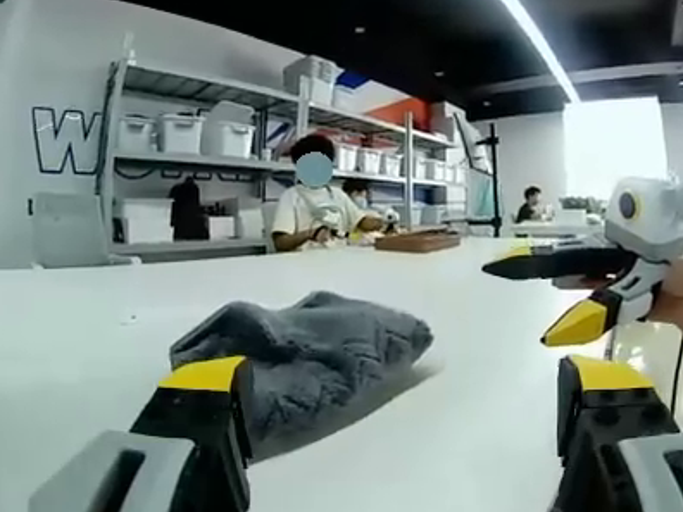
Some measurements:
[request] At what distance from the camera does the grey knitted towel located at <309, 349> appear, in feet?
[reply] Around 1.1 feet
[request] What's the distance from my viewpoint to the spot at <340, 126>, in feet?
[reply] Around 11.6 feet
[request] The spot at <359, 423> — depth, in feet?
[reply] Around 1.0 feet
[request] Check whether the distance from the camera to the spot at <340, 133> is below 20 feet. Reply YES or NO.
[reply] YES
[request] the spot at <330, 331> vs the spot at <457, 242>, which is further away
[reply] The spot at <457, 242>
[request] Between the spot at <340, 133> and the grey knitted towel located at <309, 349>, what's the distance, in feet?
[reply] Around 12.1 feet
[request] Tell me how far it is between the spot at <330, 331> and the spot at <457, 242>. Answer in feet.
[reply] Around 4.6 feet
